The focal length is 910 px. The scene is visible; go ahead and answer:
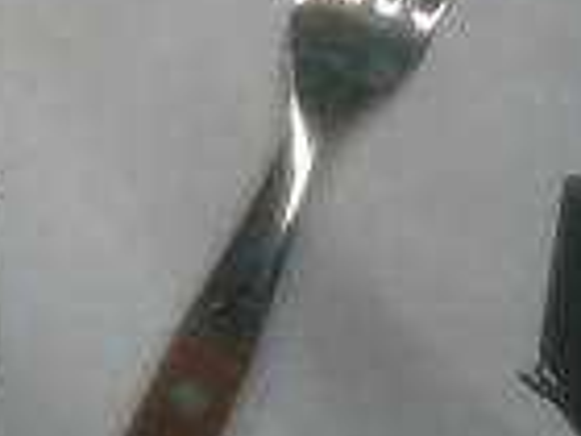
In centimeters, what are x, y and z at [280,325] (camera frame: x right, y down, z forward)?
(-0.2, 1.8, 15.7)

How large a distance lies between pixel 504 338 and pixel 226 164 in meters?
0.056

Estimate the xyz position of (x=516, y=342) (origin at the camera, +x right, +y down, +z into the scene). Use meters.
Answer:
(0.037, 0.021, 0.159)

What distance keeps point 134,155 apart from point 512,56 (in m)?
0.069

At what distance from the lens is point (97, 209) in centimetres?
15.7

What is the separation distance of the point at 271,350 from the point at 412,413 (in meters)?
0.026

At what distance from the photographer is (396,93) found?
0.530 ft

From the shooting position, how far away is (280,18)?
0.162 metres

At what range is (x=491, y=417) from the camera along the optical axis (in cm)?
15.7

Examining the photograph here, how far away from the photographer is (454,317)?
0.158 meters

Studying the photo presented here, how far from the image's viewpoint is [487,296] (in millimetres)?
159

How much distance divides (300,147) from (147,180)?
0.028 m

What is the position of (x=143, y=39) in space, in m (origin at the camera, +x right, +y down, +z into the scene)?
(-0.027, -0.032, 0.161)

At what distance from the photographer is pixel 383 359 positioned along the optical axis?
0.157 meters

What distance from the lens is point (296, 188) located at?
0.516 ft

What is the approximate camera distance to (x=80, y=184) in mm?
157

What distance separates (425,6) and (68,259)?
0.077 m
